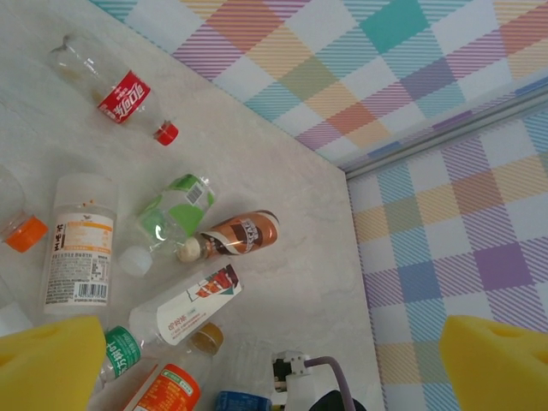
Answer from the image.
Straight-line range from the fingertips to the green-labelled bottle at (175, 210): 31.8 cm.
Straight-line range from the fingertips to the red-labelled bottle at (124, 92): 37.7 cm.
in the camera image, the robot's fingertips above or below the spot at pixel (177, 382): Above.
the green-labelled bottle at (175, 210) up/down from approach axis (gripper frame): 10.2 cm down.
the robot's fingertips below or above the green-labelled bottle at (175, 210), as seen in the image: Below.
